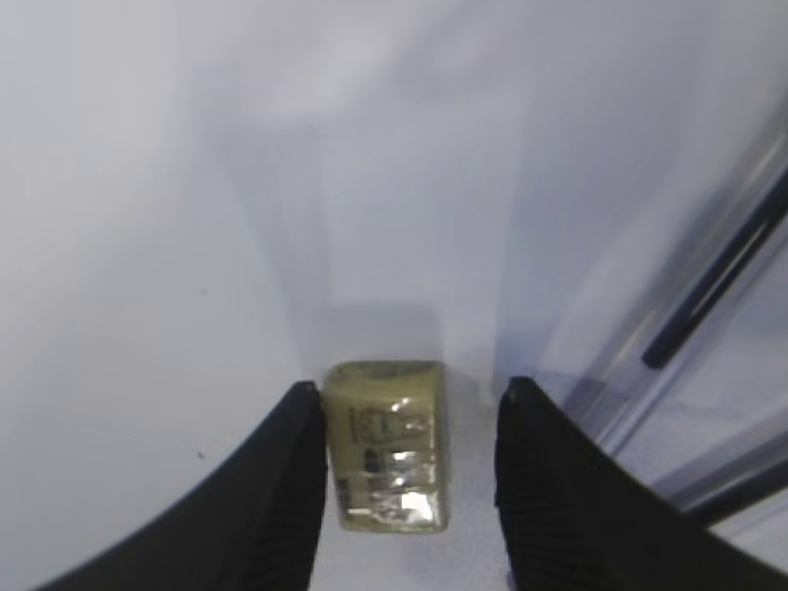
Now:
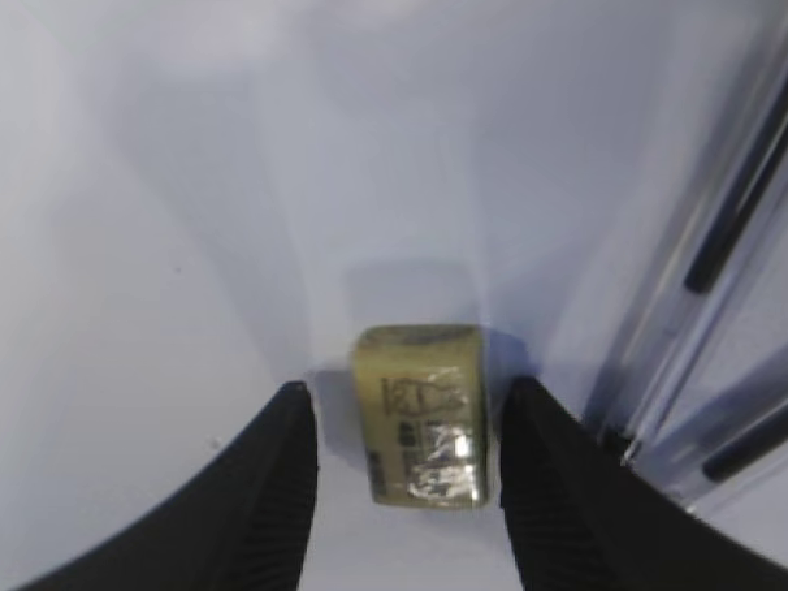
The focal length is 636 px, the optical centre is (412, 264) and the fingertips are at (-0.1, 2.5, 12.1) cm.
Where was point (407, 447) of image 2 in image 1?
[372, 473]
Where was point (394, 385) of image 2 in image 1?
[361, 415]
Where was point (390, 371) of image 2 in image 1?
[357, 402]
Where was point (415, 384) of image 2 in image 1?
[380, 413]
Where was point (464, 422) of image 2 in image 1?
[426, 449]
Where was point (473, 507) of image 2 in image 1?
[434, 532]
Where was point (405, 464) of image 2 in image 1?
[369, 489]
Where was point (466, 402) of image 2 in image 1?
[427, 431]
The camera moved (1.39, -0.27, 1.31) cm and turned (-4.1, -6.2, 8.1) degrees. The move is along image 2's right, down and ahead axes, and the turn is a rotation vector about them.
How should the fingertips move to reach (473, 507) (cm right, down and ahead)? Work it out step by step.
Match in image 1: (434, 532)
Lens distortion: small
With the camera's turn undone = (434, 532) rotated by (4.1, 6.2, -8.1) degrees = (536, 473)
Parallax in x = 536 - 473 = 63 px
Pixels from centre = 536 - 412 = 124 px
Depth = (focal length · move right - pixels from centre · move ahead) / parallax = (636 · 1.39 - 124 · 1.31) / 63 = (884.04 - 162.44) / 63 = 721.6 / 63 = 11.5 cm
Right of the camera = (x - centre x) · depth / focal length = (473 - 412) · 11.5 / 636 = 1.1 cm
Down from the camera = (y - centre y) · depth / focal length = (507 - 264) · 11.5 / 636 = 4.4 cm
Offset = (right, down, depth) - fingertips = (1.1, 4.4, 11.5) - (-0.1, 2.5, 12.1) = (1.2, 1.9, -0.6) cm
Between the fingers? maybe
